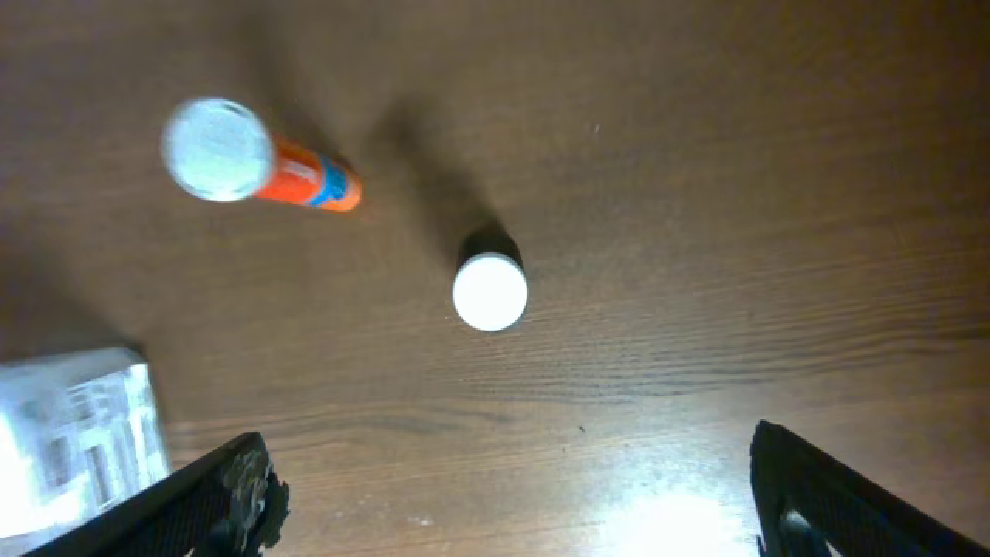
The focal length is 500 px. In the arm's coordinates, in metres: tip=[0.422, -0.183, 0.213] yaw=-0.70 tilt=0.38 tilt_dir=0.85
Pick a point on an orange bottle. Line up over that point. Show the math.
Orange bottle: pixel (266, 163)
Spot straight below the gripper: (489, 316)
Error right in the image ~ -0.079 m
Error up in the image ~ 0.071 m
Image right, in the arm's axes = (cos(yaw), sin(yaw)) = (cos(-0.70), sin(-0.70)) = (0.765, -0.644)
Image up, in the arm's axes = (-sin(yaw), cos(yaw)) = (0.644, 0.765)
Move = error right * image right + error up * image up = -0.079 * (0.765, -0.644) + 0.071 * (0.644, 0.765) = (-0.015, 0.105) m
Goal = tip + move = (0.422, -0.183) + (-0.015, 0.105) = (0.407, -0.078) m
Length of the move = sqrt((-0.015)**2 + 0.105**2) = 0.106 m
Already lined up (within 0.02 m)? 0.106 >= 0.02, so no
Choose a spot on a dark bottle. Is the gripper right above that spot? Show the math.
Dark bottle: pixel (491, 290)
Spot straight below the gripper: (489, 316)
Error right in the image ~ 0.001 m
Error up in the image ~ 0.025 m
Image right, in the arm's axes = (cos(yaw), sin(yaw)) = (cos(-0.70), sin(-0.70)) = (0.765, -0.644)
Image up, in the arm's axes = (-sin(yaw), cos(yaw)) = (0.644, 0.765)
Move = error right * image right + error up * image up = 0.001 * (0.765, -0.644) + 0.025 * (0.644, 0.765) = (0.017, 0.018) m
Goal = tip + move = (0.422, -0.183) + (0.017, 0.018) = (0.439, -0.165) m
Length of the move = sqrt(0.017**2 + 0.018**2) = 0.025 m
Lined up (within 0.02 m)? 0.025 >= 0.02, so no
